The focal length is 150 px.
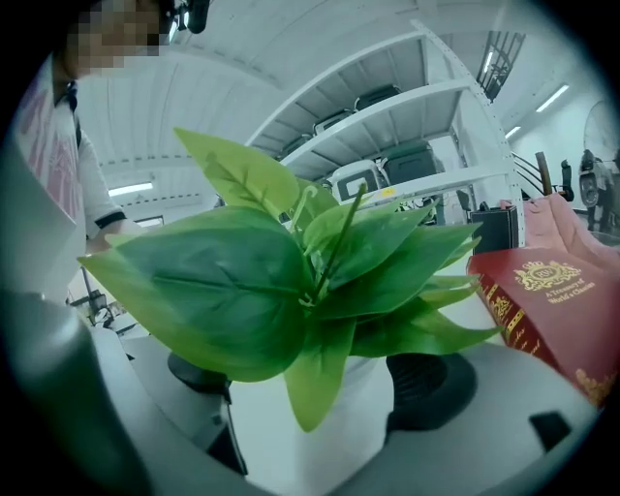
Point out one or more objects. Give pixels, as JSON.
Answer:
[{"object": "pot", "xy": [353, 418]}]

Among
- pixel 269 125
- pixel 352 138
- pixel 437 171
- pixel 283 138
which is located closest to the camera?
pixel 437 171

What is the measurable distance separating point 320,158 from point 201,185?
3507 millimetres

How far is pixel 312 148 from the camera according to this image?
0.793 metres

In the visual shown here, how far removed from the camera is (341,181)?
85.3 centimetres

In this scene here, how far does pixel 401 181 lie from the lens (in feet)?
2.121

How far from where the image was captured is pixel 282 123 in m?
0.973

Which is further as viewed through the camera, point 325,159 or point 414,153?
point 325,159

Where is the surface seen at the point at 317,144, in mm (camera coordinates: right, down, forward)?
(26, -626, 759)

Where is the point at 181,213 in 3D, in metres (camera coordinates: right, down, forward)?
(-3.590, -1.005, 3.152)

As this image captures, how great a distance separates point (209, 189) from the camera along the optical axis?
3.282 metres

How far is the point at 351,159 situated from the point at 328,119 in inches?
15.95

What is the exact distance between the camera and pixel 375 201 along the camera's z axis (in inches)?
25.34

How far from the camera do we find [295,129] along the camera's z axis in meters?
1.090

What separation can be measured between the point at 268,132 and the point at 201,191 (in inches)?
134.36

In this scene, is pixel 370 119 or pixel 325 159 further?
pixel 325 159

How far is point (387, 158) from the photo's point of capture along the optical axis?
2.149 feet

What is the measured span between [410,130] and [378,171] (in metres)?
0.450
